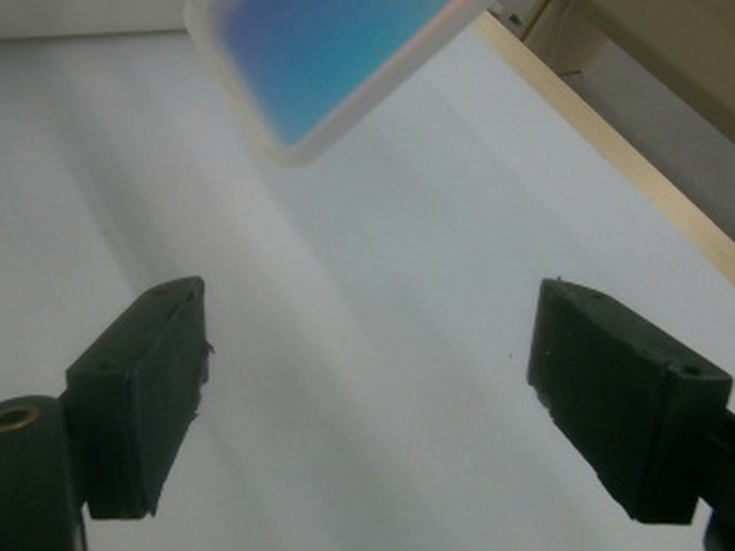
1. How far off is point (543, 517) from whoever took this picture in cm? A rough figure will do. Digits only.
21
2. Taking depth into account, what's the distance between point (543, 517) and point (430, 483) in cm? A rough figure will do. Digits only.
5
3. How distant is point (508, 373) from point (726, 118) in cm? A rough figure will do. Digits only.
155
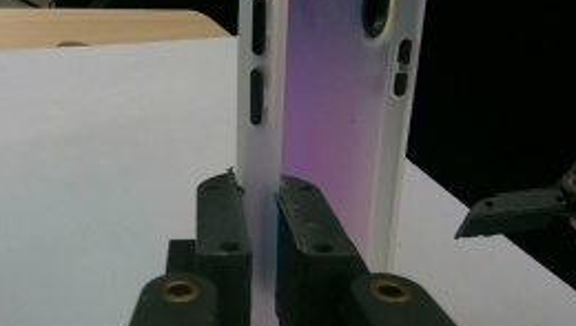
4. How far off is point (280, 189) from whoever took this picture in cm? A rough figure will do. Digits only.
11
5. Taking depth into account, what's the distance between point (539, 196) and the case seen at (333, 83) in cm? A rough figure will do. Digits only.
11
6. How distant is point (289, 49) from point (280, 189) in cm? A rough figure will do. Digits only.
5
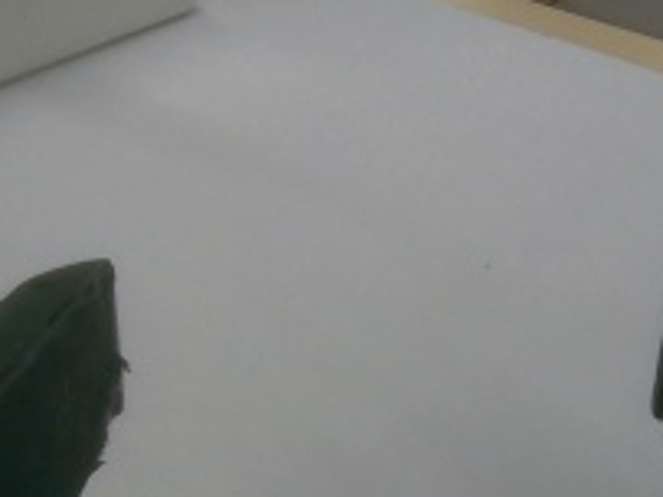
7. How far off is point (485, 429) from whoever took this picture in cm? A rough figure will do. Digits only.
22
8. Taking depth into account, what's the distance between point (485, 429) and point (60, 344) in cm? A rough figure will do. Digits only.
17
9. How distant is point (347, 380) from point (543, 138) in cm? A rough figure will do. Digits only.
18
